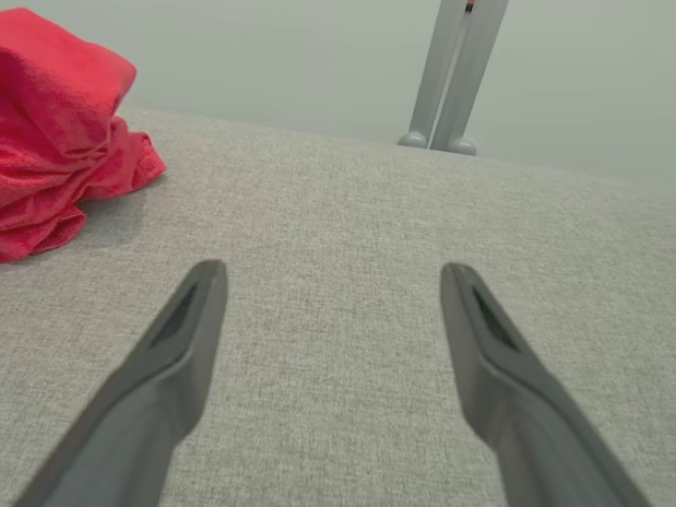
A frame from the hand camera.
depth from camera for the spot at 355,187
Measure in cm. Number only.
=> 32.1
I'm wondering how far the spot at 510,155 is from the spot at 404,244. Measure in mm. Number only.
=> 531
